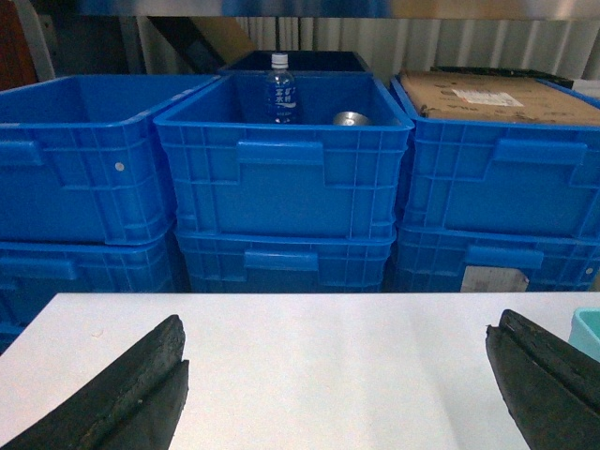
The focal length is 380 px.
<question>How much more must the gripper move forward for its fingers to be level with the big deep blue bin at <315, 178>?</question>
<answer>Roughly 0.370 m.</answer>
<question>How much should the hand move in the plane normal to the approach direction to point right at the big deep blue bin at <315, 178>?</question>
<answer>0.003 m right, 0.111 m down.</answer>
